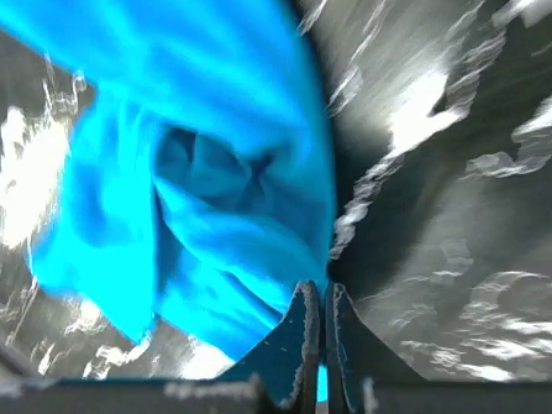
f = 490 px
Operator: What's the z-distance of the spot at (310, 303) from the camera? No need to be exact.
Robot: It's 12 cm away.
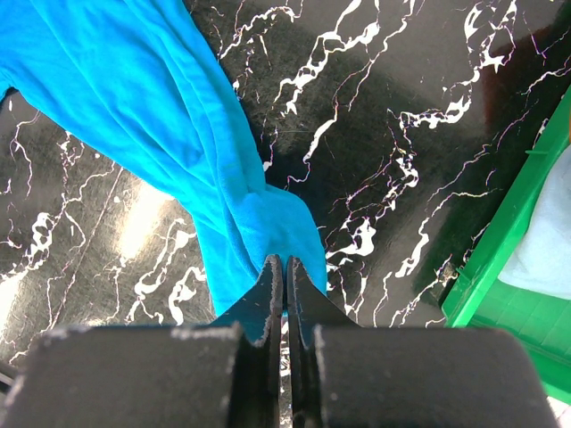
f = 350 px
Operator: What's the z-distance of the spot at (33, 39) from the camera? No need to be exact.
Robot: It's 34 cm away.
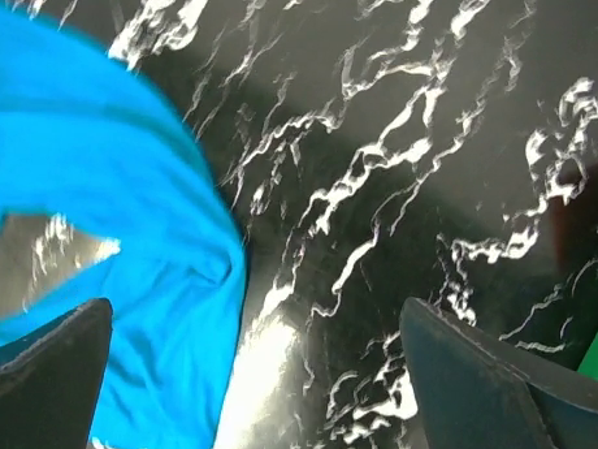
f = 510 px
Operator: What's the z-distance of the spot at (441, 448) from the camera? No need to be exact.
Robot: It's 12 cm away.
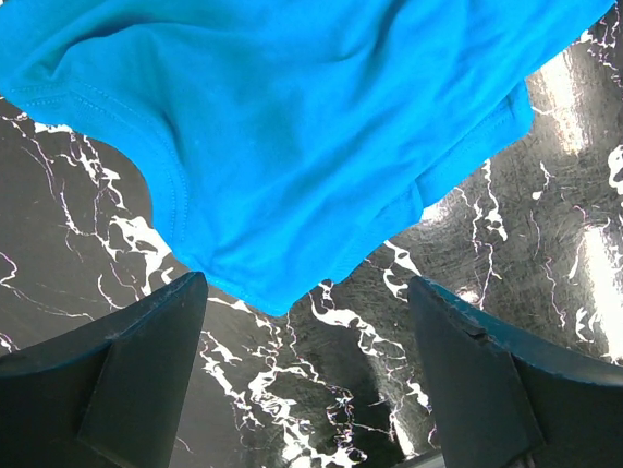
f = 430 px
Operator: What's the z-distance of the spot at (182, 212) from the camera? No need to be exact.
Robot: It's 25 cm away.
